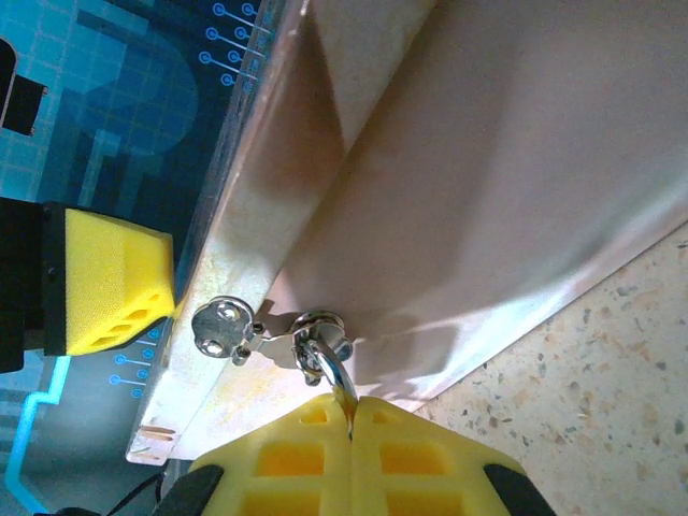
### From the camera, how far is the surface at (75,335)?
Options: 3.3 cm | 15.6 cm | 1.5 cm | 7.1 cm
15.6 cm

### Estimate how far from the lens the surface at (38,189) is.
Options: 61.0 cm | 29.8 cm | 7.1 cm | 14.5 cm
61.0 cm

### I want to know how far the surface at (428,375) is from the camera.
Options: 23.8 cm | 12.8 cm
12.8 cm

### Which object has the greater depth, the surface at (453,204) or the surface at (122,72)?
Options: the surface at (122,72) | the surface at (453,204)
the surface at (122,72)

